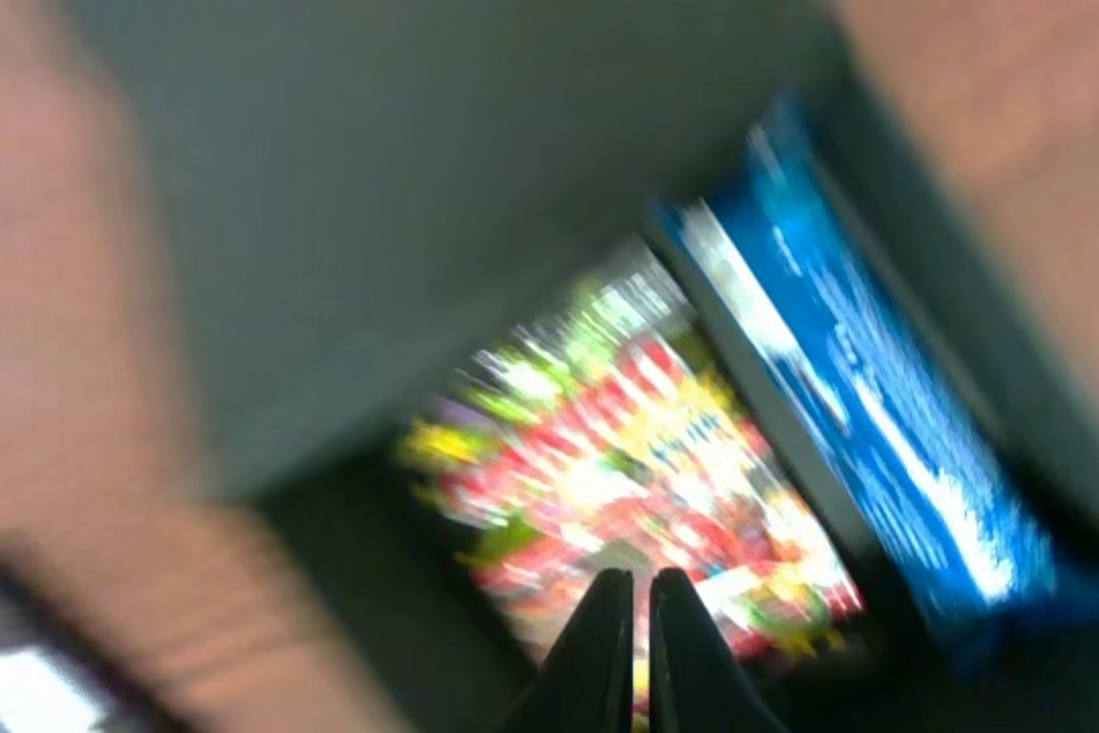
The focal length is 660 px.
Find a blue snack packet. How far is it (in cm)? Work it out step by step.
Position in the image: (831, 336)
Edges: (733, 181), (1034, 626)
Span in the image = sqrt((1034 - 733)**2 + (626 - 181)**2) = 537 px
Real span ~ 16.8 cm
Depth = focal length * real span / span in the image = 660 * 16.8 / 537 = 20.6 cm
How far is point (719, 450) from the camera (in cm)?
23.4
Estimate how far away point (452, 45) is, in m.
0.236
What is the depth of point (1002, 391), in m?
0.226
